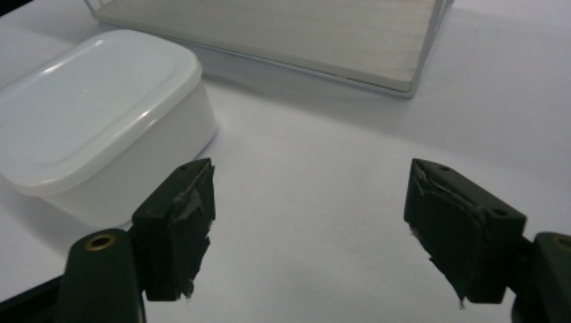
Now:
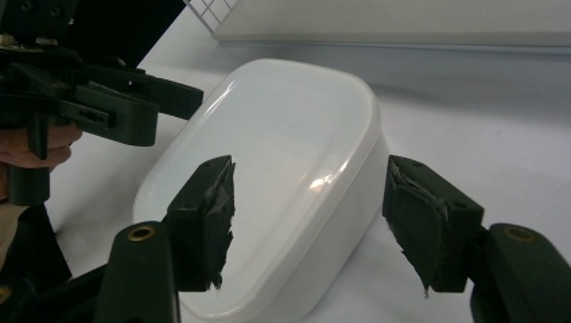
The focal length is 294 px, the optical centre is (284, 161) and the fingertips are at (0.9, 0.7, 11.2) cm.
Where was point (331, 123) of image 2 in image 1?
[163, 75]
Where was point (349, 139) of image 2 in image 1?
[170, 85]
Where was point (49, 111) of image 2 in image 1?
out of view
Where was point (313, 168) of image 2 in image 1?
[140, 101]
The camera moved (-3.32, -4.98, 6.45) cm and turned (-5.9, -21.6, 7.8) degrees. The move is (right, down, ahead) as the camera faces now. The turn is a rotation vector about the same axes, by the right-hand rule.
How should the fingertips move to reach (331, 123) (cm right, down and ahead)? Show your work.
In image 1: (163, 75)
Lens distortion: small
Without the rotation = (163, 75) rotated by (5.9, 21.6, -7.8) degrees = (266, 59)
Parallax in x = 266 - 331 = -65 px
Pixels from centre = 266 - 284 = -18 px
Depth = (focal length · move right - pixels from centre · move ahead) / parallax = (294 · (-3.32) - (-18) · 6.45) / (-65) = (-976.08 - (-116.1)) / (-65) = -859.98 / (-65) = 13.2 cm
Right of the camera = (x - centre x) · depth / focal length = (331 - 284) · 13.2 / 294 = 2.1 cm
Down from the camera = (y - centre y) · depth / focal length = (123 - 161) · 13.2 / 294 = -1.7 cm
Offset = (right, down, depth) - fingertips = (2.1, -1.7, 13.2) - (0.9, 0.7, 11.2) = (1.2, -2.4, 2.0) cm
Would closing now pinch that exact spot? no
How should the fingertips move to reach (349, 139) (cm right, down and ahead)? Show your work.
In image 1: (170, 85)
Lens distortion: small
Without the rotation = (170, 85) rotated by (5.9, 21.6, -7.8) degrees = (274, 67)
Parallax in x = 274 - 349 = -75 px
Pixels from centre = 274 - 284 = -10 px
Depth = (focal length · move right - pixels from centre · move ahead) / parallax = (294 · (-3.32) - (-10) · 6.45) / (-75) = (-976.08 - (-64.5)) / (-75) = -911.58 / (-75) = 12.2 cm
Right of the camera = (x - centre x) · depth / focal length = (349 - 284) · 12.2 / 294 = 2.7 cm
Down from the camera = (y - centre y) · depth / focal length = (139 - 161) · 12.2 / 294 = -0.9 cm
Offset = (right, down, depth) - fingertips = (2.7, -0.9, 12.2) - (0.9, 0.7, 11.2) = (1.8, -1.6, 1.0) cm
Would closing now pinch that exact spot? maybe
